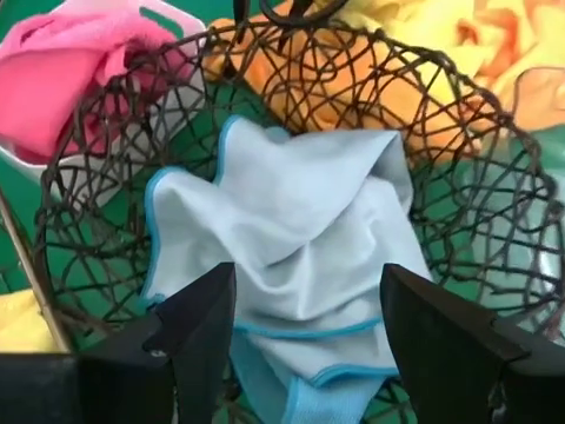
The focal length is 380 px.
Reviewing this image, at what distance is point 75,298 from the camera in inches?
7.86

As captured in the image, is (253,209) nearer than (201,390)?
No

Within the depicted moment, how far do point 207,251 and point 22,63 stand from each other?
179 millimetres

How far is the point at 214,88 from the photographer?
324 mm

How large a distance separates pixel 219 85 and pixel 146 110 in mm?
67

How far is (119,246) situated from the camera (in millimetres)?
269

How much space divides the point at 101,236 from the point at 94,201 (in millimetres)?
24

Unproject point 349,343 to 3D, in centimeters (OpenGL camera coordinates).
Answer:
(3.9, -7.8, -22.6)

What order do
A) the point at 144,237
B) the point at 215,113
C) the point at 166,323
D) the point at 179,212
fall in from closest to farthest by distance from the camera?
the point at 166,323 → the point at 179,212 → the point at 144,237 → the point at 215,113

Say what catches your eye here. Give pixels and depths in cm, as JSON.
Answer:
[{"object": "grey-blue towel", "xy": [294, 253], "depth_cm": 23.2}]

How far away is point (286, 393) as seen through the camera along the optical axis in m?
0.231

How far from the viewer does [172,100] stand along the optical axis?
312 millimetres

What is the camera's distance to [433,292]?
0.085m

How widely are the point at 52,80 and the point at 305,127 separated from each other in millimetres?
210

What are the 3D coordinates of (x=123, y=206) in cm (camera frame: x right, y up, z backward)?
(-12.9, 0.4, -30.0)

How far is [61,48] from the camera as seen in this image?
0.241 m

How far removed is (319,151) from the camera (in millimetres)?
272

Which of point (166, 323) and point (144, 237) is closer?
point (166, 323)
